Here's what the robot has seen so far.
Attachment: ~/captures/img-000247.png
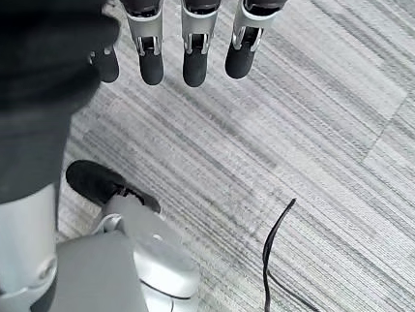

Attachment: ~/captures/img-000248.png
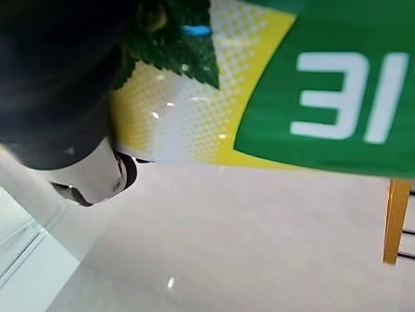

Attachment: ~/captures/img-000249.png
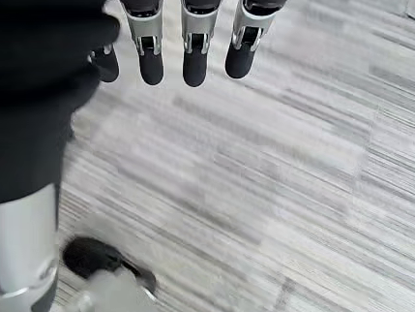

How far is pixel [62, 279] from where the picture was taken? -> 0.553 m.
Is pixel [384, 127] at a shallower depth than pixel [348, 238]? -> Nope.
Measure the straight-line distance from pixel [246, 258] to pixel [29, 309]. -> 0.550 m.
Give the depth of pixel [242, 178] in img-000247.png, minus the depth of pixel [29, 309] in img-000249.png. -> 0.521 m.
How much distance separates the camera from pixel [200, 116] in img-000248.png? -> 0.105 m.
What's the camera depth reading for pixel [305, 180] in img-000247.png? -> 0.625 m.
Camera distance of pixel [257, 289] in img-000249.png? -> 0.583 m.
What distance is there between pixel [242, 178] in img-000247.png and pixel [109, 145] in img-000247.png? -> 0.269 m.
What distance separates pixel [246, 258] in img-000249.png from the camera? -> 0.600 m.
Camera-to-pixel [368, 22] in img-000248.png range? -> 0.073 m.
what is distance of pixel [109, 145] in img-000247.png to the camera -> 0.572 m.
